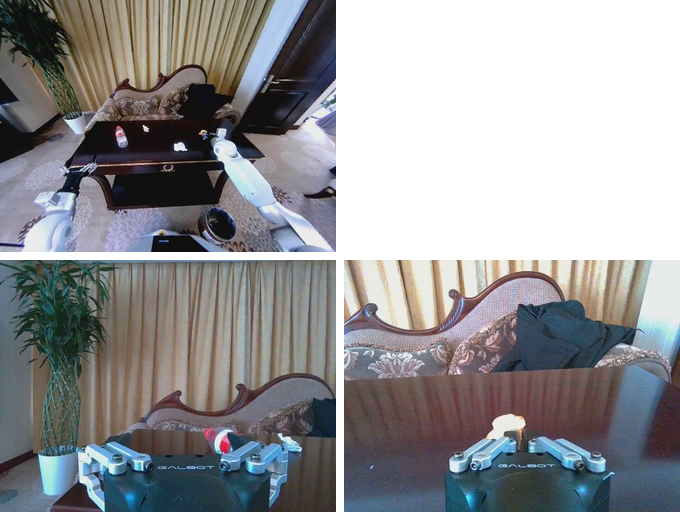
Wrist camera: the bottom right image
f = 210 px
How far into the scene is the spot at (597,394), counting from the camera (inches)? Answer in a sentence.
The z-distance from the camera to the spot at (597,394) is 12.7 inches.
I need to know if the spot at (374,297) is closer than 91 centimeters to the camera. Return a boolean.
False
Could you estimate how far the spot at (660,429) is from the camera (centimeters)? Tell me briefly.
The spot at (660,429) sits 24.4 centimeters from the camera.
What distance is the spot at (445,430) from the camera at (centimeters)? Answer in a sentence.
The distance from the camera to the spot at (445,430) is 24.5 centimeters.
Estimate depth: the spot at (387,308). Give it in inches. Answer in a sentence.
The camera sees the spot at (387,308) at a depth of 71.8 inches.
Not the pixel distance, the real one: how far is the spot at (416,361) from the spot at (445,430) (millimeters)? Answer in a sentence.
The segment joining the spot at (416,361) and the spot at (445,430) has a length of 1167 millimeters.
